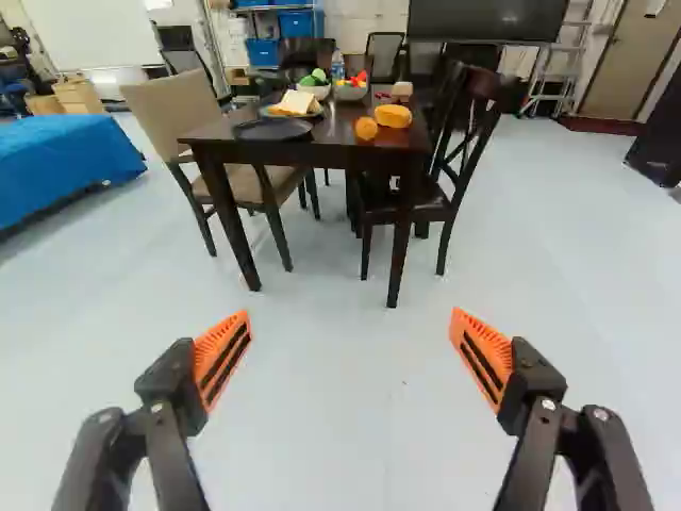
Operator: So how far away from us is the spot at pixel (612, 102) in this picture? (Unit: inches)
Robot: Around 144.0in.
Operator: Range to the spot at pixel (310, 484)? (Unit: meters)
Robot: 0.722m or so.
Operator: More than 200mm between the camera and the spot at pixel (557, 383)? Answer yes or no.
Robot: no
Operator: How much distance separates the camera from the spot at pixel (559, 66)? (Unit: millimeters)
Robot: Maybe 3521mm.
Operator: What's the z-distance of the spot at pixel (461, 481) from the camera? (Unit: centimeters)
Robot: The camera is 72.4cm from the spot at pixel (461, 481).
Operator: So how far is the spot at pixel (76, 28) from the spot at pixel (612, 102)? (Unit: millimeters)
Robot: About 8488mm, straight-line.
